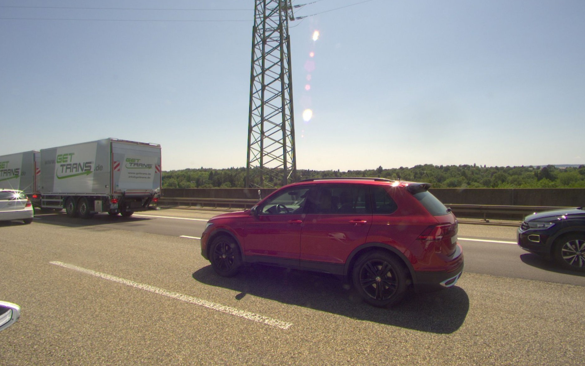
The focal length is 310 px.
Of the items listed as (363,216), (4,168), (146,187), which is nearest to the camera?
(363,216)

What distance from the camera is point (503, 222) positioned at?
12.5 metres

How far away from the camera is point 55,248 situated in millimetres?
7792

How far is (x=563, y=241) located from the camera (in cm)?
578

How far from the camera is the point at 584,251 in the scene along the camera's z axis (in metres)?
5.42

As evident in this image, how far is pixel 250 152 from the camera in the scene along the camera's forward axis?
48.0 metres

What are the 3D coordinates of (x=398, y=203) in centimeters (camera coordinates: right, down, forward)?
(137, 25, 395)

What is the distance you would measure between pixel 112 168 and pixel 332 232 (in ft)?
42.0

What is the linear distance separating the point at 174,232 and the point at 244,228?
6.52 meters

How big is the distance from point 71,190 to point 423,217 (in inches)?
701

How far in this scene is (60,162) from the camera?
1655 centimetres

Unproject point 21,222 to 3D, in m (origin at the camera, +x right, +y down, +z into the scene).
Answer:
(-11.75, 1.64, 13.40)

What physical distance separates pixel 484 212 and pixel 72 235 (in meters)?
15.2

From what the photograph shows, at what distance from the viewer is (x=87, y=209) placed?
15044mm

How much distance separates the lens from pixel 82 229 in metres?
11.5

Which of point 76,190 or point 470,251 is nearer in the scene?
point 470,251

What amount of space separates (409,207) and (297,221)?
1.58 meters

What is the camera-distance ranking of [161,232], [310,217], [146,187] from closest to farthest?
[310,217], [161,232], [146,187]

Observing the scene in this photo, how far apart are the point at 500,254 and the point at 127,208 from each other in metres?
14.5

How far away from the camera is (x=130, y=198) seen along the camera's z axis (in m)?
16.2

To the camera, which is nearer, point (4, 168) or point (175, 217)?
point (175, 217)

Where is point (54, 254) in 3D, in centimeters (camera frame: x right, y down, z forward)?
(-550, 159, 714)
